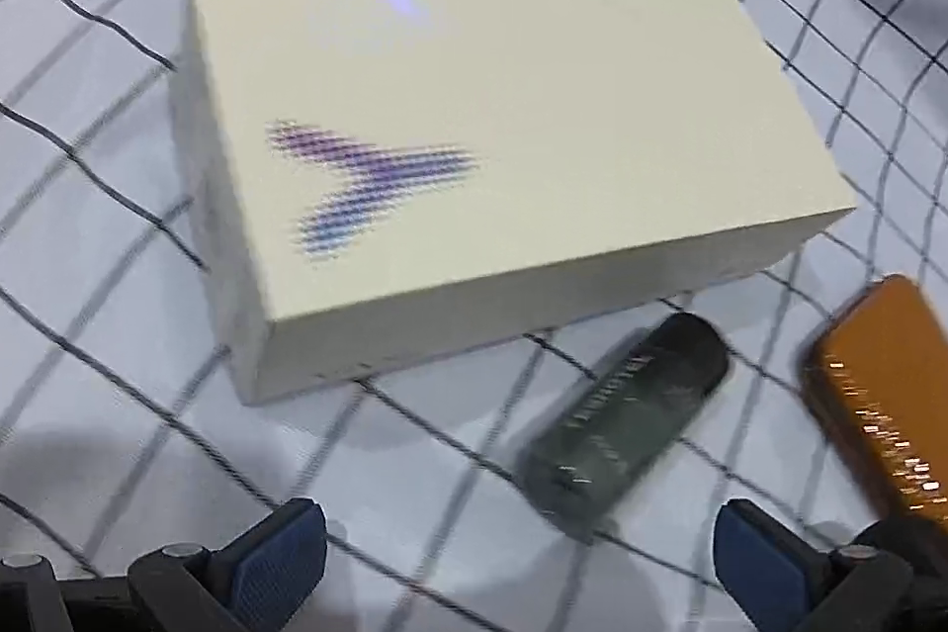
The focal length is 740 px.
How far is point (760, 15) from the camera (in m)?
0.313
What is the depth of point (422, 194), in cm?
14.2
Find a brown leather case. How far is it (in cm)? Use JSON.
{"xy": [889, 388], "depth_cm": 23.4}
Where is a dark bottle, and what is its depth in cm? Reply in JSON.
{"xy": [592, 455], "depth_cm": 17.4}
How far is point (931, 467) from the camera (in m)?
0.231
